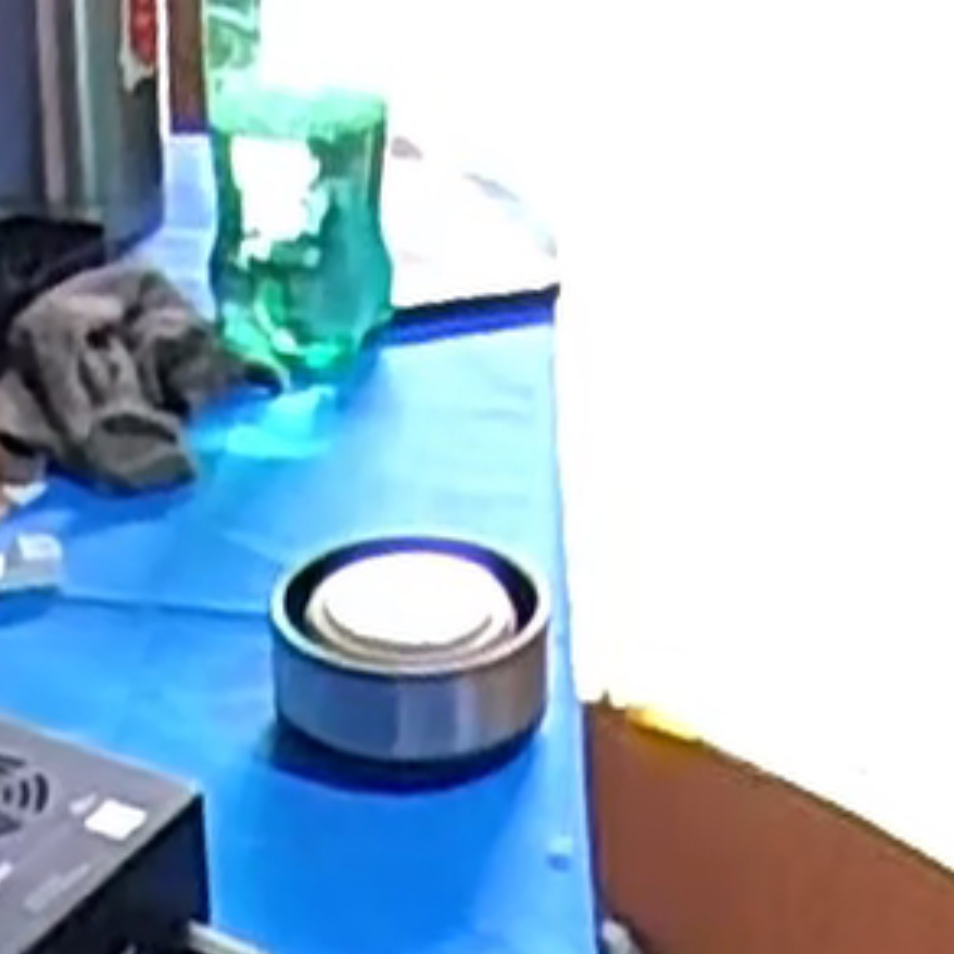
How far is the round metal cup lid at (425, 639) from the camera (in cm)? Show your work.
Edge pixels: (270, 652), (547, 652)
True size ≈ 6.8 cm
Apparent size = 547 - 270 = 277 px
Focal length ≈ 2420 px
Depth = focal length · true size / apparent size = 2420 · 6.8 / 277 = 59.4 cm
